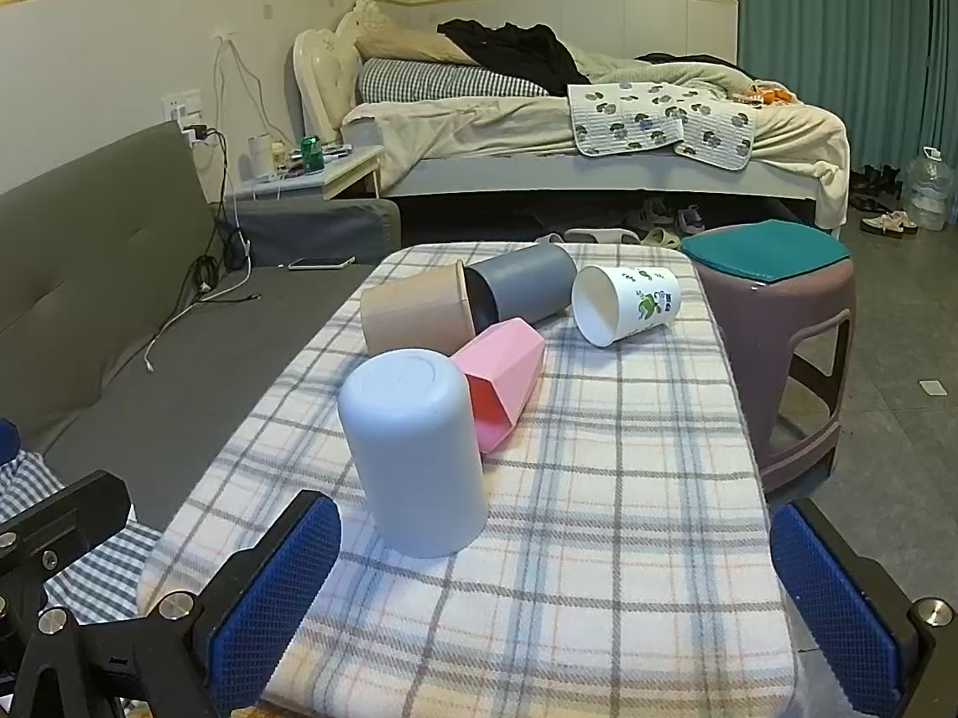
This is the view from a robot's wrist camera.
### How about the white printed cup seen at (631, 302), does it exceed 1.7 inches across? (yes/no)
Yes.

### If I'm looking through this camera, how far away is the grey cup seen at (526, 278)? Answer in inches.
Depth: 18.0 inches.

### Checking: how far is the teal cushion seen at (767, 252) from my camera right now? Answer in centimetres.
76.1 centimetres or so.

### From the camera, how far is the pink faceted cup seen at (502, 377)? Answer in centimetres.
It's about 33.1 centimetres away.

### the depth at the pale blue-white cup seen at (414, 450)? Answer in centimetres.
Approximately 23.4 centimetres.

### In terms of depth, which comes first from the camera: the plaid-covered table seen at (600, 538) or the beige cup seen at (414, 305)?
the plaid-covered table

